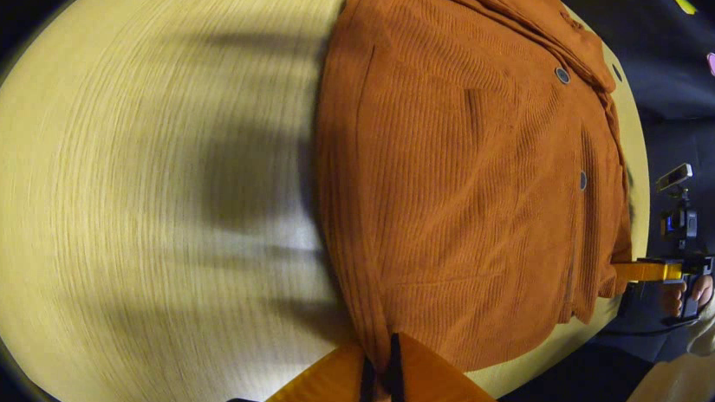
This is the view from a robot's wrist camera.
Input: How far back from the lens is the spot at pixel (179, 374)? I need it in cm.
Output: 11.1 centimetres
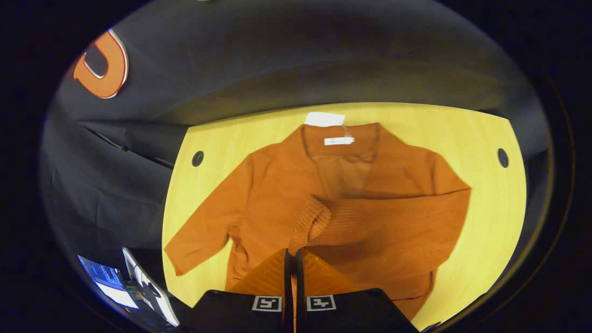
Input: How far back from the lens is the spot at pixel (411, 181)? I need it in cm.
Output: 25.5 centimetres
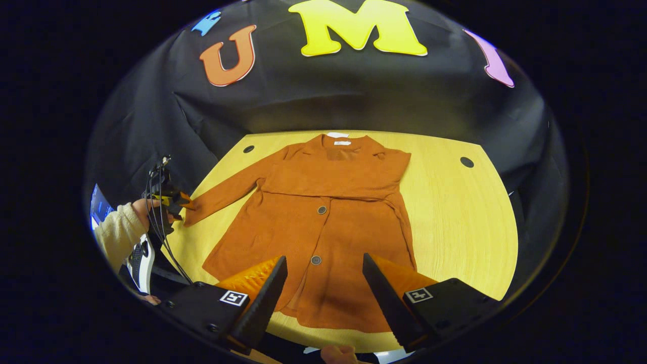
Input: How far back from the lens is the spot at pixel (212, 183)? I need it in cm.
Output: 56.2 centimetres
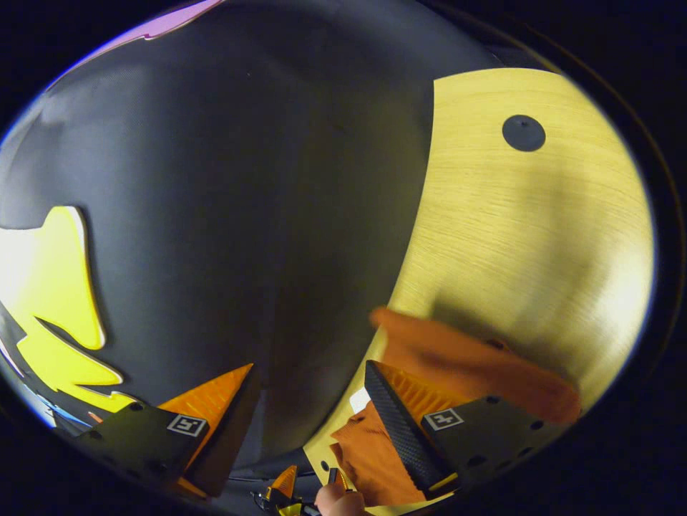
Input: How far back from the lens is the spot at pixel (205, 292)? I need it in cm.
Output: 18.3 centimetres
